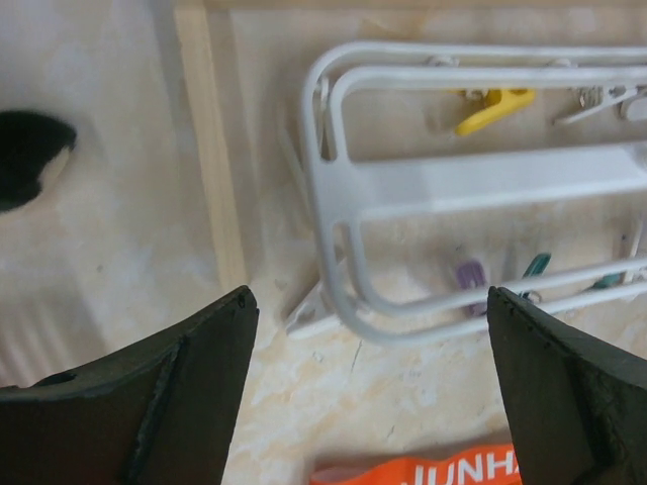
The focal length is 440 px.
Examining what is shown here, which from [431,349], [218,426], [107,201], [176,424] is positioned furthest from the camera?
[431,349]

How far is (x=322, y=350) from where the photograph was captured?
0.790 feet

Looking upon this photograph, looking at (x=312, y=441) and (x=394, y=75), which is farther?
(x=312, y=441)

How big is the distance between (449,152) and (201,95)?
0.130 meters

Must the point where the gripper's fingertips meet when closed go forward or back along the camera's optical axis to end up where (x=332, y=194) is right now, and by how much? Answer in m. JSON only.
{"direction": "forward", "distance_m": 0.032}

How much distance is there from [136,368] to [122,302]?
0.475 feet

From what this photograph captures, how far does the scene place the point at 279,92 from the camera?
21.4 centimetres

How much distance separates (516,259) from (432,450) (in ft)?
0.427

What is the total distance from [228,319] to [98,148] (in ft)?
0.411

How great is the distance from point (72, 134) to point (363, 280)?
5.45 inches

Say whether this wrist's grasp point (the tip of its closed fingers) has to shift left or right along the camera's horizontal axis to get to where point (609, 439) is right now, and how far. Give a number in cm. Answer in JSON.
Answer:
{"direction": "right", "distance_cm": 3.2}

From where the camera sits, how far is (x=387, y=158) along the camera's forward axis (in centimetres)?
23.0

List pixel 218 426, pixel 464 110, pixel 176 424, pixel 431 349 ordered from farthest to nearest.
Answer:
pixel 431 349
pixel 464 110
pixel 218 426
pixel 176 424

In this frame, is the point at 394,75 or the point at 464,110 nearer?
the point at 394,75

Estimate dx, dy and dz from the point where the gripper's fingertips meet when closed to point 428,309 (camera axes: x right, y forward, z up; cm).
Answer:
(3.0, 4.0, -1.0)

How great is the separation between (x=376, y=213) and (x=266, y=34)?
10.2 cm

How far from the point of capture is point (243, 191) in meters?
0.219

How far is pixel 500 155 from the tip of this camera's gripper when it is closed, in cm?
10.0

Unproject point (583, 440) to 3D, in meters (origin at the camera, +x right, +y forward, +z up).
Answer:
(0.049, 0.077, -0.037)

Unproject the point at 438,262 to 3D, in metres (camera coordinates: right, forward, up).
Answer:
(0.066, 0.245, -0.011)

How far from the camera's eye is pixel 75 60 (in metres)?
0.197

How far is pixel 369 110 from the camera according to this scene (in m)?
0.224

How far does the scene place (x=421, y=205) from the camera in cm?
18.8

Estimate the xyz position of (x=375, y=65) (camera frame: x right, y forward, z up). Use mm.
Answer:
(27, 217, 89)

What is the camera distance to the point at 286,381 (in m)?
0.240

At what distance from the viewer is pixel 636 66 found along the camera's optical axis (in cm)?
23.1
